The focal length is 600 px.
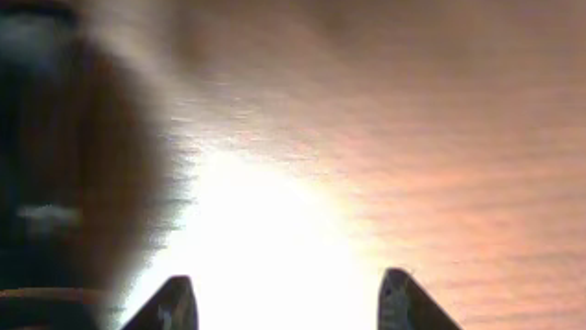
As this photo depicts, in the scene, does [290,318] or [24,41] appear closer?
[24,41]

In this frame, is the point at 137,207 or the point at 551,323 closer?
the point at 137,207

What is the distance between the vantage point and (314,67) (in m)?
0.142

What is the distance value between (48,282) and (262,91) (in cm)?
7.1

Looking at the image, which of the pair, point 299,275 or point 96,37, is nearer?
point 96,37

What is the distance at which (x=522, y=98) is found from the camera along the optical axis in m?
0.149

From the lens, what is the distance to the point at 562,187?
158 mm

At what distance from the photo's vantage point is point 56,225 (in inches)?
5.80

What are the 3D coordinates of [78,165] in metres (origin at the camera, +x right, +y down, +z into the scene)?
(-0.052, 0.000, 0.144)

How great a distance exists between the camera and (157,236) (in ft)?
0.495

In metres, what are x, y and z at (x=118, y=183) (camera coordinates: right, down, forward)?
(-0.042, 0.004, 0.146)

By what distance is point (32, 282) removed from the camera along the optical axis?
0.149m

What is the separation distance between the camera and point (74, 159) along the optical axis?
0.472 feet

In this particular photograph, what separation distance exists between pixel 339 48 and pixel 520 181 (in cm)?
5.9

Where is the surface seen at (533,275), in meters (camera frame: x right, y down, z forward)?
(0.064, 0.029, 0.164)

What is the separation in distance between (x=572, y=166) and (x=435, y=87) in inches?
1.69

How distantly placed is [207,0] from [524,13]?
0.251 ft

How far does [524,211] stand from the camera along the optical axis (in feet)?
0.520

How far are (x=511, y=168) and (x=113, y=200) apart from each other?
0.100 meters

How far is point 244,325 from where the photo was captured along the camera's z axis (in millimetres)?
161

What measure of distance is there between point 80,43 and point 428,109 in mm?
85
